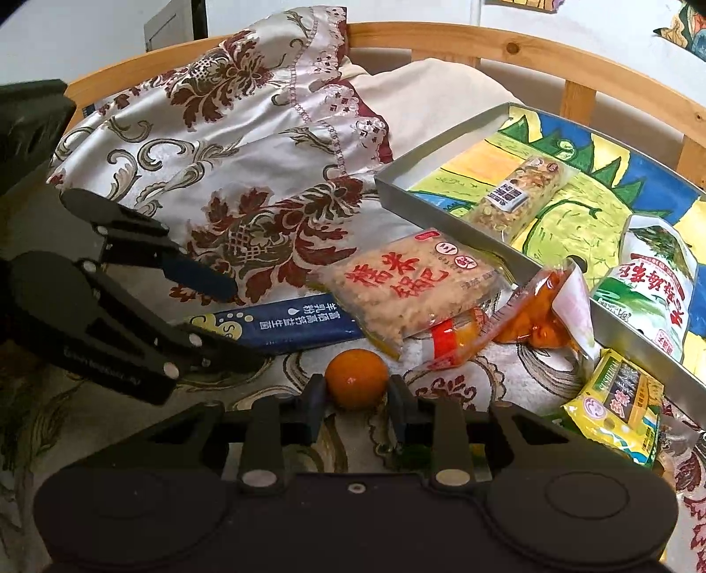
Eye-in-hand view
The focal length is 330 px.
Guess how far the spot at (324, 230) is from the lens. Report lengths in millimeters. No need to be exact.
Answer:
275 millimetres
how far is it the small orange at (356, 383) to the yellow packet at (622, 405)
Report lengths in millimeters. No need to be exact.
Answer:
128 millimetres
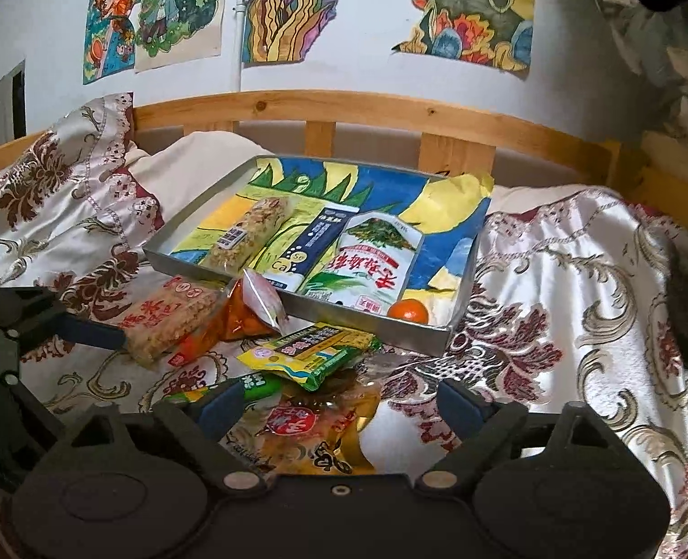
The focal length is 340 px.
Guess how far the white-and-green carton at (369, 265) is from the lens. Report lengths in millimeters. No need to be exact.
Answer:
309 millimetres
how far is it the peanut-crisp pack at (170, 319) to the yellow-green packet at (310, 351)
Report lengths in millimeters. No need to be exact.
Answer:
129 millimetres
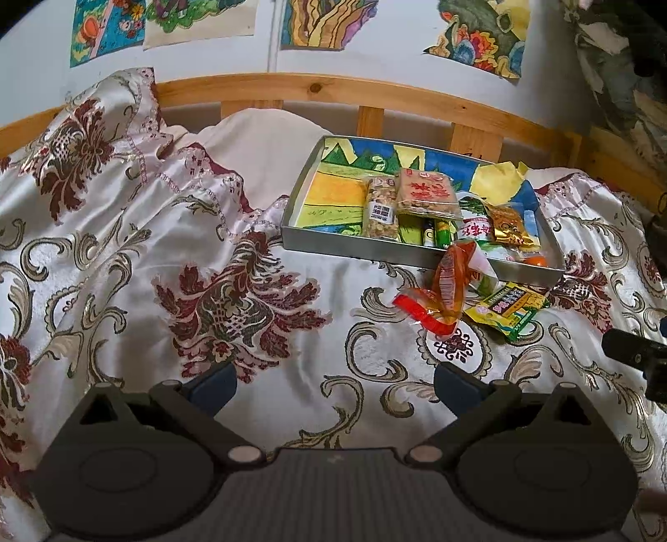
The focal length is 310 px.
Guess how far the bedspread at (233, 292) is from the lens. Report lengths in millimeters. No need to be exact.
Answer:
260 millimetres
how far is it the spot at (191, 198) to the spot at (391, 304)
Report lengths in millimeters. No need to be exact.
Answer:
244 millimetres
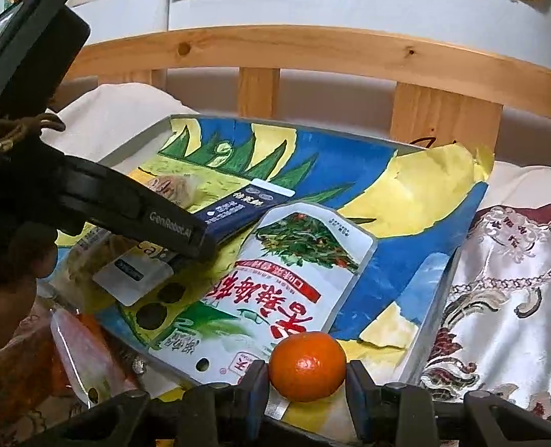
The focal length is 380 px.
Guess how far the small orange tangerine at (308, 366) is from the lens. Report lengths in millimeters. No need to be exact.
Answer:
132 millimetres
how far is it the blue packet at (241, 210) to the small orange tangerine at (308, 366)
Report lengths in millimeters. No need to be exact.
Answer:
179 millimetres
